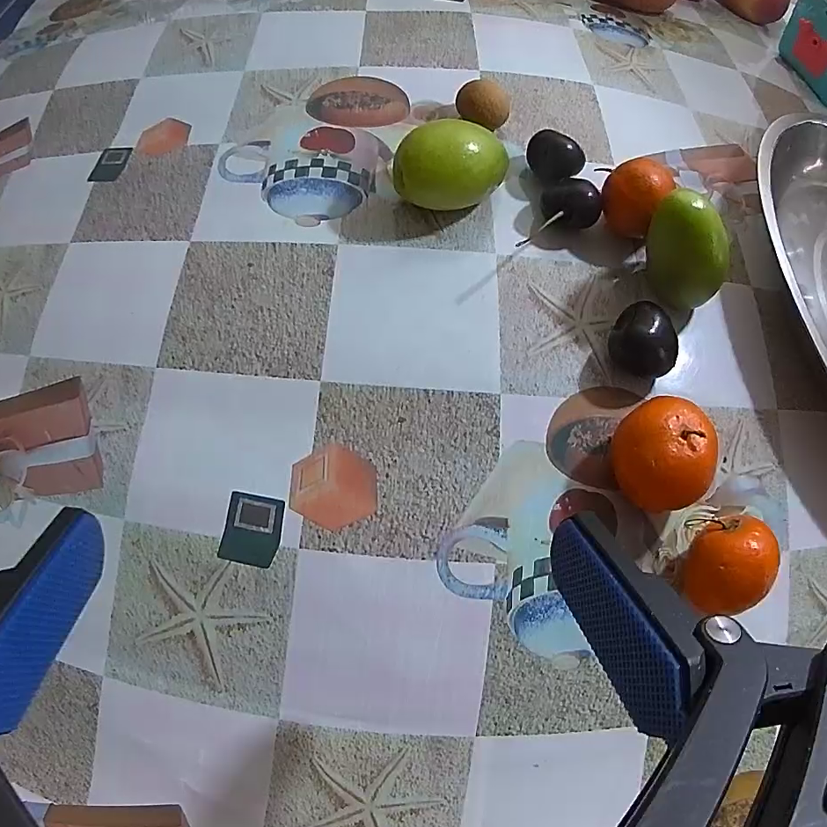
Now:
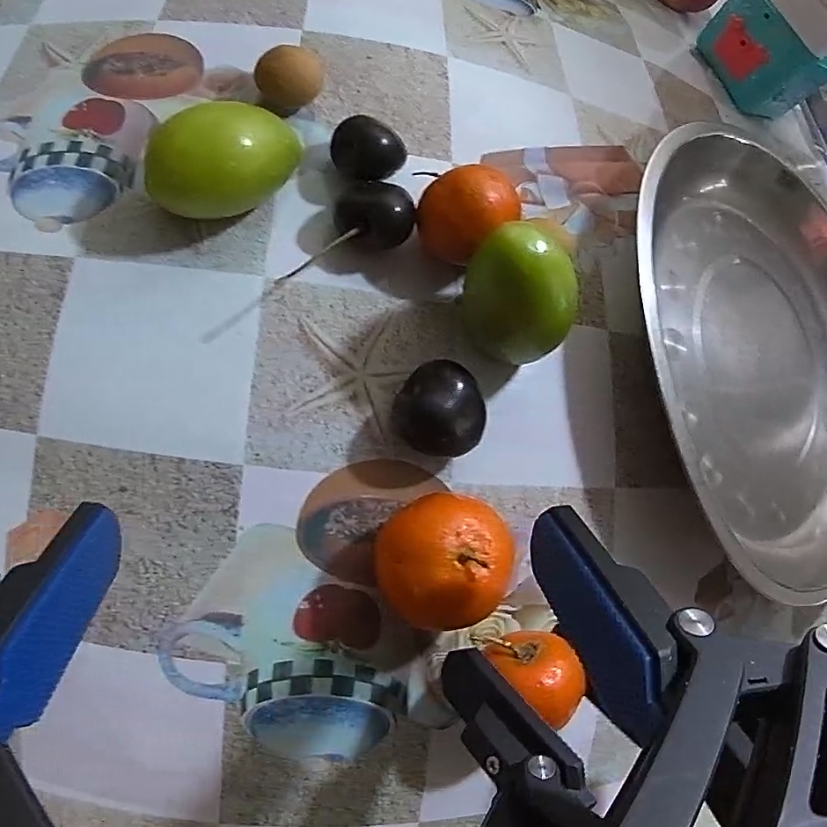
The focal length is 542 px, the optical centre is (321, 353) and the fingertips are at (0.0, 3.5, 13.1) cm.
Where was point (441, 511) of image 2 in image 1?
[662, 404]
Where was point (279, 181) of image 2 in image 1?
[497, 181]
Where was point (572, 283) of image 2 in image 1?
[722, 242]
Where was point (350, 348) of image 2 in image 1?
[569, 304]
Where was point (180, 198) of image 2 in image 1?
[429, 192]
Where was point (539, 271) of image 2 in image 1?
[701, 222]
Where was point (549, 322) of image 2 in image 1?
[713, 265]
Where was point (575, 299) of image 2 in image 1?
[725, 259]
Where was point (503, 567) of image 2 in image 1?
[712, 452]
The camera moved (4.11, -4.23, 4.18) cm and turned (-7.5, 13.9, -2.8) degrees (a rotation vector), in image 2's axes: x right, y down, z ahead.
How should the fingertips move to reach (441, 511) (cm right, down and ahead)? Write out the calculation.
In image 1: (662, 404)
Lens distortion: noticeable, but triangulation still works here
Corrected for the turn = (662, 404) rotated by (7.5, -13.9, 2.8) degrees = (498, 343)
Disparity in y = 343 - 511 = -168 px
Pixels from centre = 343 - 353 = -10 px
Depth = (focal length * move down - pixels from centre * move ahead) / disparity = (542 * (-4.23) - (-10) * 4.18) / (-168) = (-2292.66 - (-41.8)) / (-168) = -2250.86 / (-168) = 13.4 cm
Right of the camera: about 3.1 cm
Down from the camera: about 4.1 cm
From the fingertips = (right, down, depth) - fingertips = (3.1, 4.1, 13.4) - (0.0, 3.5, 13.1) = (3.1, 0.6, 0.3) cm
Would closing now pinch that exact spot? maybe
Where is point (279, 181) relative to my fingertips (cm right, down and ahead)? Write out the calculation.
In image 1: (497, 181)
Lens distortion: too large to triangulate
Depth: about 16.9 cm
Right of the camera: about -1.4 cm
Down from the camera: about -5.6 cm
From the fingertips = (right, down, depth) - fingertips = (-1.4, -5.6, 16.9) - (0.0, 3.5, 13.1) = (-1.4, -9.1, 3.8) cm
Would closing now pinch that exact spot? no
